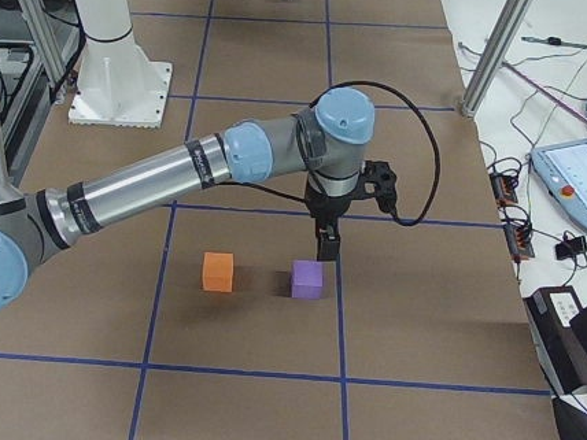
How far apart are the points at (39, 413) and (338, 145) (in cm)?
75.9
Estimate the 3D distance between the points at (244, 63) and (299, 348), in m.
0.927
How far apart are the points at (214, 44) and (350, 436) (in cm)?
122.3
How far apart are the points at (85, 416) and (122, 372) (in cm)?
10.3
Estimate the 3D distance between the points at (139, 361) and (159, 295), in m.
0.151
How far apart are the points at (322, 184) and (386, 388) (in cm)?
49.4
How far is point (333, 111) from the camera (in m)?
0.631
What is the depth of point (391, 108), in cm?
145.7
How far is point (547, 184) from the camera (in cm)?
139.6
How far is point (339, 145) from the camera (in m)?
0.648
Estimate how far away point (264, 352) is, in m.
1.035
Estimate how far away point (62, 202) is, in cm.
73.5
